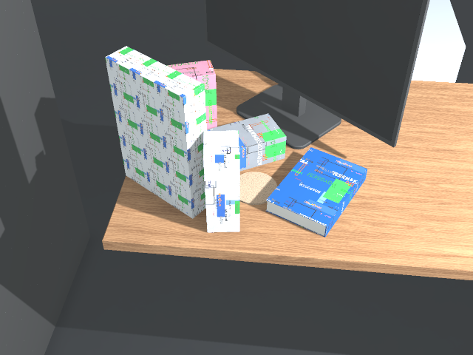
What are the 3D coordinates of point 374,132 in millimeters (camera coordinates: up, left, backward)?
(96, -292, -1248)

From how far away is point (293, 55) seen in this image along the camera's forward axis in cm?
131.8

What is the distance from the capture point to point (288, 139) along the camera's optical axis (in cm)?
136.2

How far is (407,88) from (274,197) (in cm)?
33.3

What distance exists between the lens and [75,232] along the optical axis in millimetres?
1994

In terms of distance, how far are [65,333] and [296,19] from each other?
122.1 centimetres

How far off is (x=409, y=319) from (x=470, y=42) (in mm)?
1881

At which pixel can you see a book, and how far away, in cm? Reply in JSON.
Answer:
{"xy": [316, 191], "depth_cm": 120.4}

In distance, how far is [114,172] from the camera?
2.413m

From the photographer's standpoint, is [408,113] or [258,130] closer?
[258,130]

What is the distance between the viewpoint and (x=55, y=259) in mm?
1840

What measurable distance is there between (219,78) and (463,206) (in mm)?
702

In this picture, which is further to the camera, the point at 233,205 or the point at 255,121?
the point at 255,121

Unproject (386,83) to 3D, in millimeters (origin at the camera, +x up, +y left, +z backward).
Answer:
(184, -296, -1160)

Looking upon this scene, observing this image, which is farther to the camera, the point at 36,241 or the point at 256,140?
the point at 36,241

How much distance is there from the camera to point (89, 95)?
2821mm

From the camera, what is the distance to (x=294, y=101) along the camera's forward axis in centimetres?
140.8

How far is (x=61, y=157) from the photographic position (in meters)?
1.828

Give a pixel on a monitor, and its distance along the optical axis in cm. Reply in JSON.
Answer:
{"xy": [323, 61], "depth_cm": 125.8}
